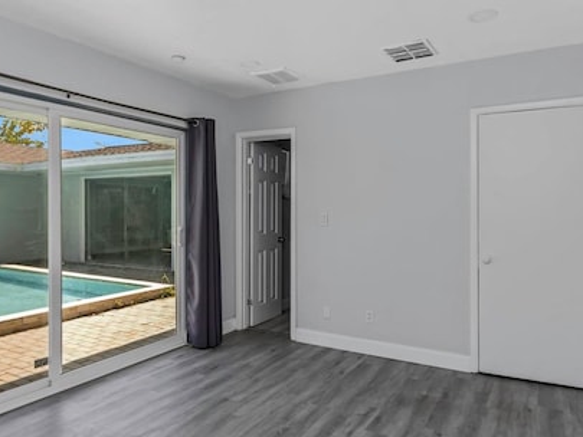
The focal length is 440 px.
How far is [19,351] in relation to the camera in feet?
10.5

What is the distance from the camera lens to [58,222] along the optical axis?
11.0 ft

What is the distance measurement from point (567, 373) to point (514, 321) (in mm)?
516

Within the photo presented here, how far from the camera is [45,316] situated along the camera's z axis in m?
3.33

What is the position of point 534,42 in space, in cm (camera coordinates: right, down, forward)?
(181, -131, 327)

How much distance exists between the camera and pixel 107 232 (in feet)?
12.6

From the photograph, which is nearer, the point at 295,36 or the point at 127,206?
the point at 295,36

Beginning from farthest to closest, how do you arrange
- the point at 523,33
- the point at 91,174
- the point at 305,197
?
the point at 305,197 → the point at 91,174 → the point at 523,33

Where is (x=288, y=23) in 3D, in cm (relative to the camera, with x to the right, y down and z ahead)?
(-1, -131, 304)

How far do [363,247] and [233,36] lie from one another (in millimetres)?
2144

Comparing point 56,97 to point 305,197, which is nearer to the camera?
point 56,97

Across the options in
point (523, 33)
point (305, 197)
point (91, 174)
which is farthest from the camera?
point (305, 197)

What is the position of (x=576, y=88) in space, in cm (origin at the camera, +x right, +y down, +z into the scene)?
(214, -97, 327)

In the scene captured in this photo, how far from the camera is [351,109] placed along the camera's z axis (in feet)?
14.0

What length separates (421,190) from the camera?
3876 mm

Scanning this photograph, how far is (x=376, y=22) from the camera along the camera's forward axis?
299cm

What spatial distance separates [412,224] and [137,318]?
2.75 metres

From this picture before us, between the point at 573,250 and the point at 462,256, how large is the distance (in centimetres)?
81

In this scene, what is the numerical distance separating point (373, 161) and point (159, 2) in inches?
87.3

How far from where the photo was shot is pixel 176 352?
4.22m

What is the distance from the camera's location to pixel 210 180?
444 centimetres

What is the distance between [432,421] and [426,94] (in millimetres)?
2652
